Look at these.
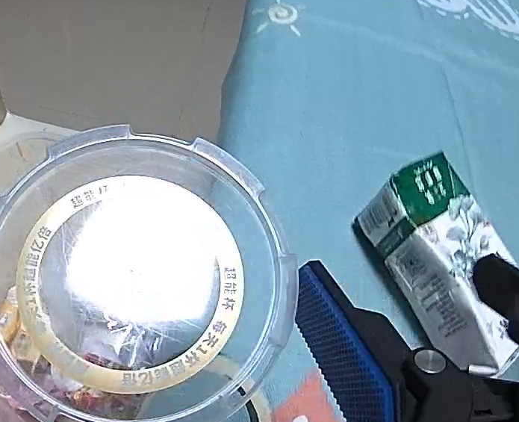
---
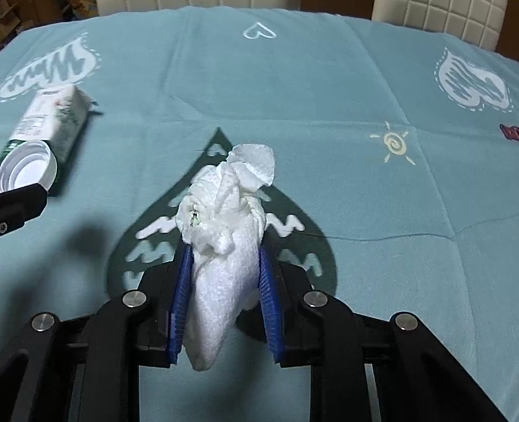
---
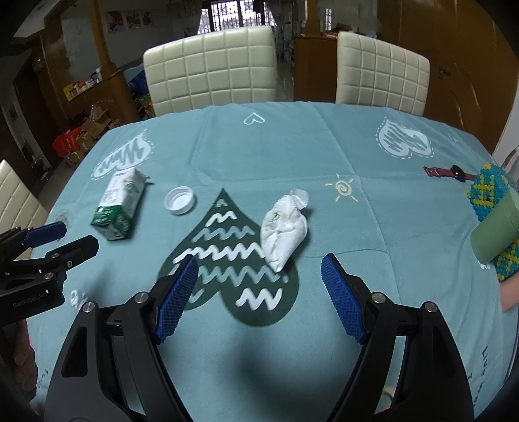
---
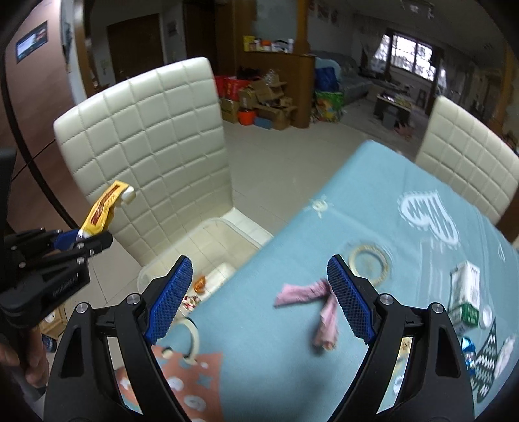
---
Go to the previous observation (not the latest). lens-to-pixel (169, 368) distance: 128 millimeters
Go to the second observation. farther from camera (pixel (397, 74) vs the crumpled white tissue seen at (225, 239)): pixel (397, 74)
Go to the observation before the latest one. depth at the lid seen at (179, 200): 245 millimeters
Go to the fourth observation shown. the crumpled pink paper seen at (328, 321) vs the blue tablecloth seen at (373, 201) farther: the blue tablecloth
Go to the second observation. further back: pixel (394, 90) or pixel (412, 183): pixel (394, 90)
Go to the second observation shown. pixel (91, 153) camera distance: 225 millimeters
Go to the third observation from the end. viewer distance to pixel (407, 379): 53 millimeters
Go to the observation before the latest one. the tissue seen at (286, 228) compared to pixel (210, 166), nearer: the tissue seen at (286, 228)
